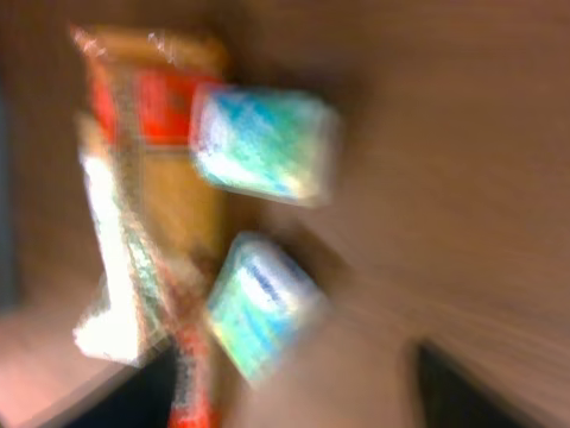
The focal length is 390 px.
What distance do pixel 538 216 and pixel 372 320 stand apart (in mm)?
102

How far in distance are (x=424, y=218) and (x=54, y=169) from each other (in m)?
0.39

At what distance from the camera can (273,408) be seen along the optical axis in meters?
0.28

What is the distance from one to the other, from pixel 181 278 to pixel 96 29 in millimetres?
241

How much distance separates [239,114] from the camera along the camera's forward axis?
21.5cm

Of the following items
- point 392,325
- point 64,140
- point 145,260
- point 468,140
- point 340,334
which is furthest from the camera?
point 64,140

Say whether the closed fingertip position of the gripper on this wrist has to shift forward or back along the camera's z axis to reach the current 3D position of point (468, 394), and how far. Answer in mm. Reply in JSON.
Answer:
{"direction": "back", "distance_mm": 31}

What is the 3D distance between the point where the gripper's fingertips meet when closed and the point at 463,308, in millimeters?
130

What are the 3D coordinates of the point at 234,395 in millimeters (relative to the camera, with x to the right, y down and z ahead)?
(-39, 140, 298)

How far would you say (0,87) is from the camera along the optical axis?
465 mm

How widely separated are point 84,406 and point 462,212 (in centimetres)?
17.4

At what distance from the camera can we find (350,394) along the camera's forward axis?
0.24m

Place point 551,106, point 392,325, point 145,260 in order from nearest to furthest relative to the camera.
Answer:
point 551,106 < point 392,325 < point 145,260

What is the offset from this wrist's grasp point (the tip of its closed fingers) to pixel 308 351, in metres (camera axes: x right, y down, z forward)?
(0.013, 0.055, 0.157)

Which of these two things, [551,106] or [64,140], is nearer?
[551,106]

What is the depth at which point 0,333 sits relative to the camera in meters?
0.58

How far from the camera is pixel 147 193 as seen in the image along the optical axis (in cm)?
24.7

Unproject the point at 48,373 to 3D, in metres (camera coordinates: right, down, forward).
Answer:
(-0.304, 0.205, 0.499)

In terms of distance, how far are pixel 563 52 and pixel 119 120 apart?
9.18 inches

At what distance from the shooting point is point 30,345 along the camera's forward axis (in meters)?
0.52

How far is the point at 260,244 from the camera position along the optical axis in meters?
0.24

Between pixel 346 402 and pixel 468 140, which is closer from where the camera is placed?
pixel 468 140

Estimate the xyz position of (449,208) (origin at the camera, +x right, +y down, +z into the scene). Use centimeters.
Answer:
(8.2, -0.3, 18.9)

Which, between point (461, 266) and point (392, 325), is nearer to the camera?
point (461, 266)

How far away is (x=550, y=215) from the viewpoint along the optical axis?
16.4 cm

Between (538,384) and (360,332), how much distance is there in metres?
0.09

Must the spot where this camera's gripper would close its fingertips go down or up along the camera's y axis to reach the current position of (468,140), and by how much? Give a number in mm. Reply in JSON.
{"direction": "up", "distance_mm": 69}
